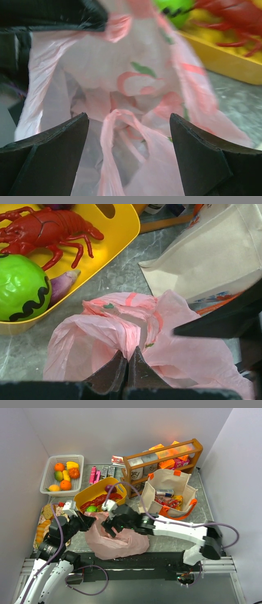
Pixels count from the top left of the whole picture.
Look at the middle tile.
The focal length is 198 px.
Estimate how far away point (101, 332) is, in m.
0.151
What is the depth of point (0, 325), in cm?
20.9
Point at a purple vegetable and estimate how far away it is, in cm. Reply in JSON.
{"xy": [61, 286], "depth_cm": 32.9}
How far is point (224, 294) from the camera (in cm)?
43.3
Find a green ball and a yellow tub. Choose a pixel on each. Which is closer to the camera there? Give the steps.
Green ball: at (11, 286), depth ≈ 19.7 cm
Yellow tub: at (124, 225), depth ≈ 37.5 cm
Depths: 19.7 < 37.5
Closer: green ball
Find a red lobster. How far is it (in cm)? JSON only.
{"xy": [44, 228], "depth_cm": 29.6}
